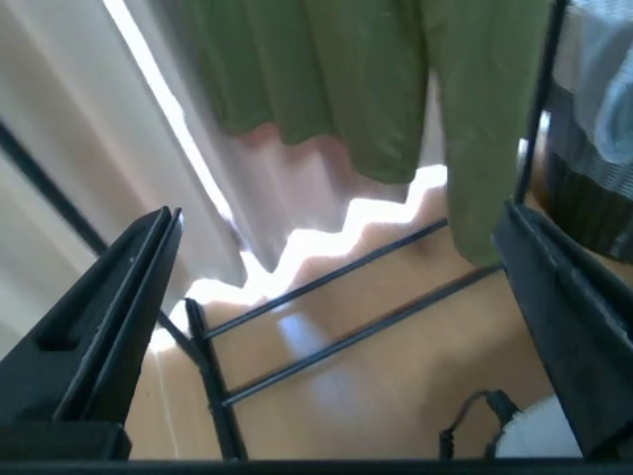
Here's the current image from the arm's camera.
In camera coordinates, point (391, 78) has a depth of 47.3 cm.
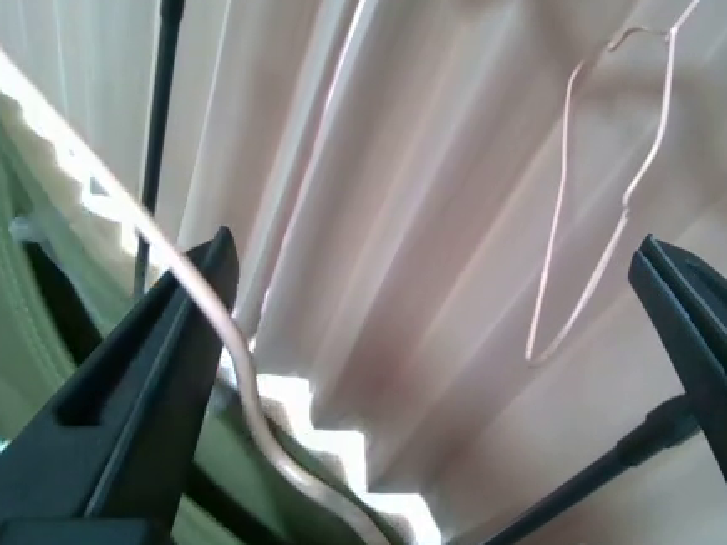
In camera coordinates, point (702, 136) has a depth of 48.9 cm.
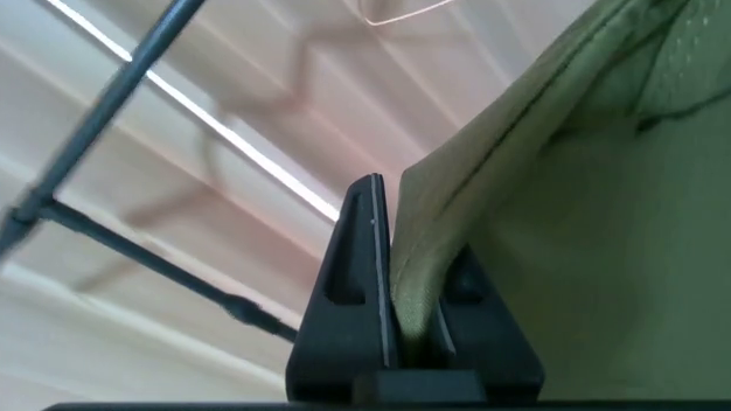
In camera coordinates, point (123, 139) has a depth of 57.7 cm.
